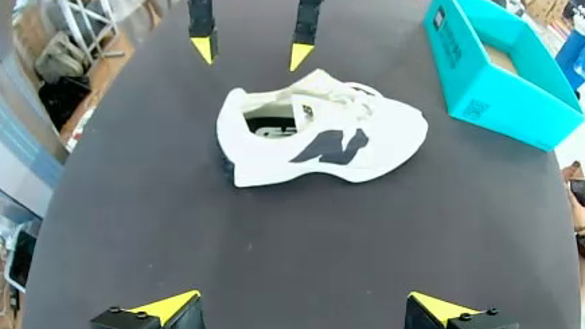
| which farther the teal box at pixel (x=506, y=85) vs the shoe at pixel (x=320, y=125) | the teal box |
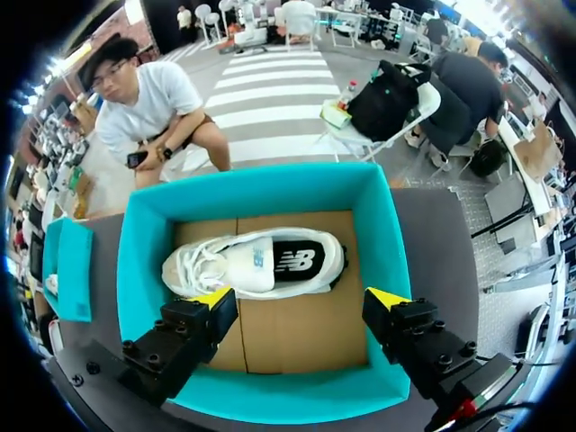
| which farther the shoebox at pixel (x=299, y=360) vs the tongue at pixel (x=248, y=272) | the shoebox |
